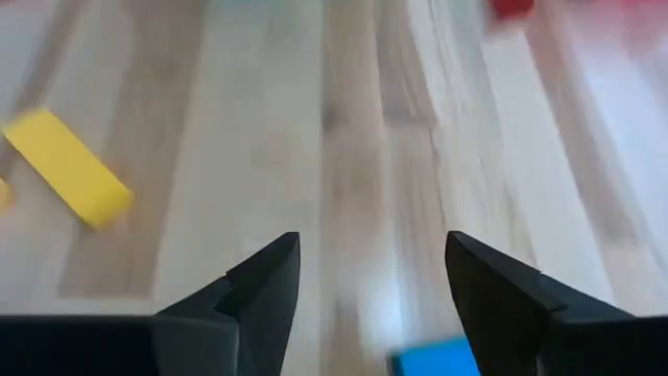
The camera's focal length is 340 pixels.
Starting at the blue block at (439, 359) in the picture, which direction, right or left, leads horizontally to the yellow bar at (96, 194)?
left
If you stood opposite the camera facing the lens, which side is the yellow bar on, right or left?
right
